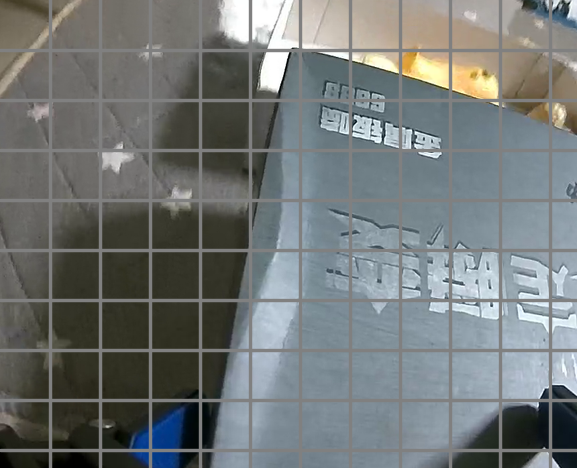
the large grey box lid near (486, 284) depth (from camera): 5.9 inches.
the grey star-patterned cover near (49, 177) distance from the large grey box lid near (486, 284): 10.6 inches.
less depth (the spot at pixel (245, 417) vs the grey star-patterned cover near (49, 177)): The spot at pixel (245, 417).
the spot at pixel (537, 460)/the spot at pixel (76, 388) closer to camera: The spot at pixel (537, 460).
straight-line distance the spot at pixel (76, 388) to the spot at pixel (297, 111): 6.5 inches.
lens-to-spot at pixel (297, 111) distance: 6.8 inches.
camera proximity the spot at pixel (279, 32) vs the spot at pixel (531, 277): The spot at pixel (531, 277).
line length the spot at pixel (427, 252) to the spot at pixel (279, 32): 9.0 inches.
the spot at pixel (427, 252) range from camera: 6.0 inches.
